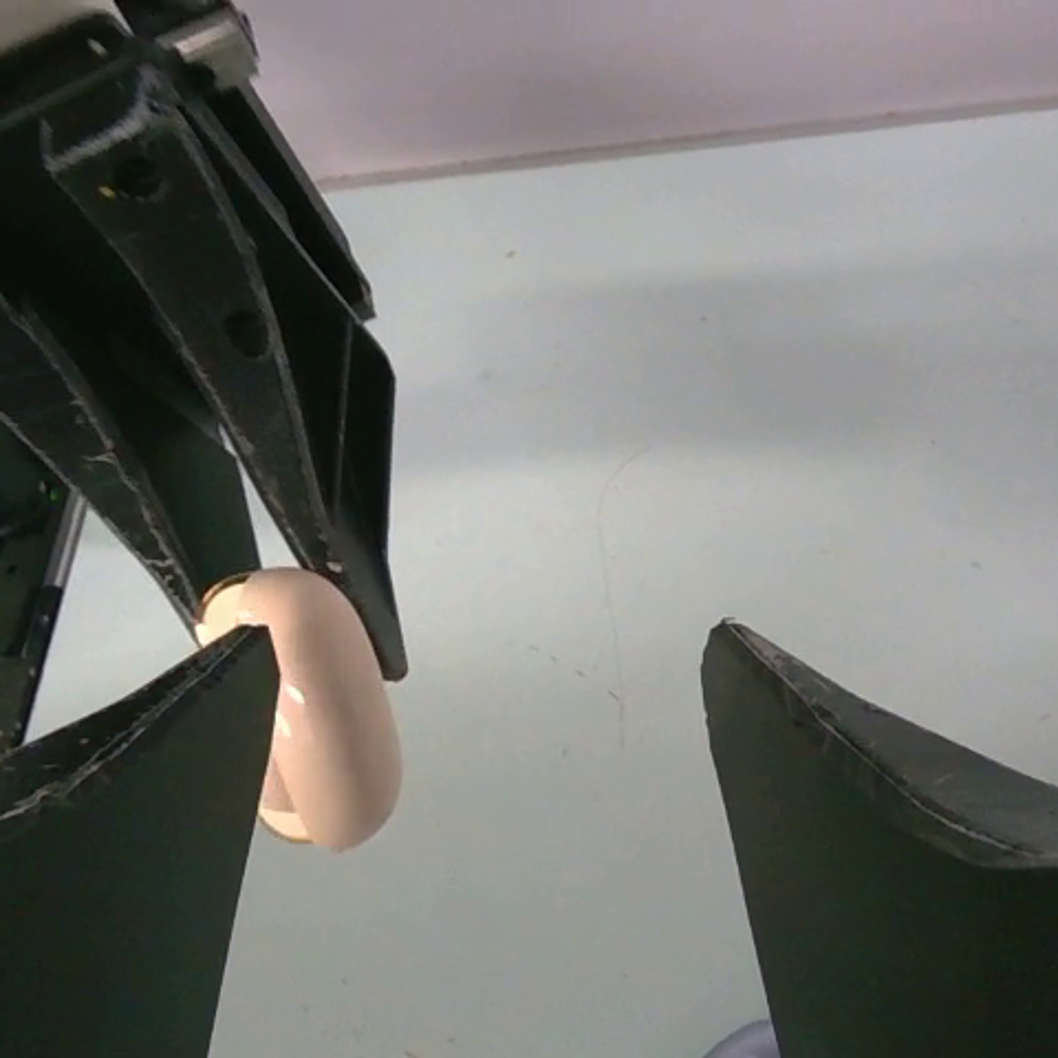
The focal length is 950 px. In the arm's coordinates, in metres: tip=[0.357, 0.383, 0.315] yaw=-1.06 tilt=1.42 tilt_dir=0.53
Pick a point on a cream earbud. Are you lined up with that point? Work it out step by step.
Cream earbud: at (331, 776)
Spot straight below the gripper: (587, 927)
Offset right in the image ≈ -0.030 m
Offset up in the image ≈ -0.015 m, after correcting for the viewing angle (in raw pixels, the point is above the landing spot)
Image right, in the arm's axes = (cos(yaw), sin(yaw)) = (cos(-1.06), sin(-1.06)) = (0.489, -0.872)
Image up, in the arm's axes = (-sin(yaw), cos(yaw)) = (0.872, 0.489)
Move = offset right × image right + offset up × image up = -0.030 × (0.489, -0.872) + (-0.015) × (0.872, 0.489) = (-0.028, 0.019) m
Target = tip + move = (0.357, 0.383) + (-0.028, 0.019) = (0.329, 0.402) m
Length of the move = √((-0.028)² + 0.019²) = 0.034 m
Lined up (within 0.02 m)? 0.034 ≥ 0.02, so no
